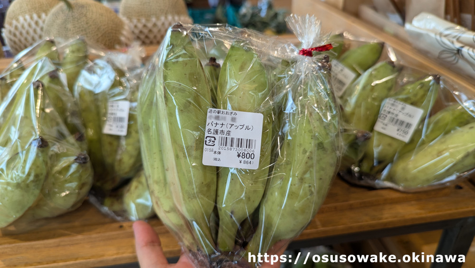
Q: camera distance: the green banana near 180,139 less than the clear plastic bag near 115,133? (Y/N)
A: Y
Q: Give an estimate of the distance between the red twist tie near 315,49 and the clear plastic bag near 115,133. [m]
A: Somewhere around 0.185 m.
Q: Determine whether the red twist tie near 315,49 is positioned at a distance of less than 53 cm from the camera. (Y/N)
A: Y
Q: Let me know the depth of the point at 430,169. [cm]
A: I'd estimate 32.8 cm.
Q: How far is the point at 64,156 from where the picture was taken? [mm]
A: 303 mm.
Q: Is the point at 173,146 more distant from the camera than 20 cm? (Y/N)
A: Y
